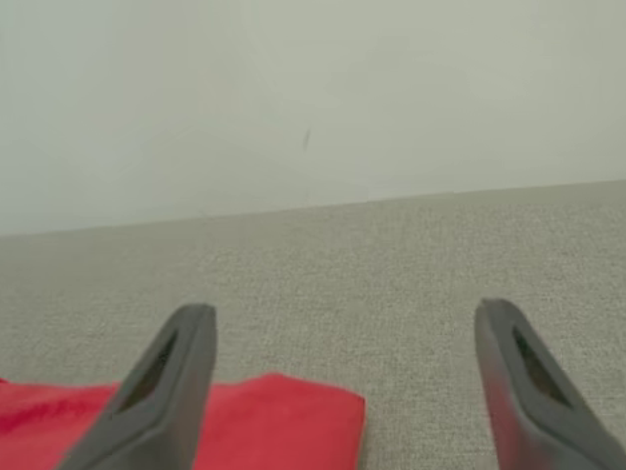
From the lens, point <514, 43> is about five hundred thirty-eight millimetres away.
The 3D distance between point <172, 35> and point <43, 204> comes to two hundred forty-six millimetres.
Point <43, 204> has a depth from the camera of seven hundred fourteen millimetres.
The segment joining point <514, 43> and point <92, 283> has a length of three hundred seventy-nine millimetres.
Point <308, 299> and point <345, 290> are nineteen millimetres apart.
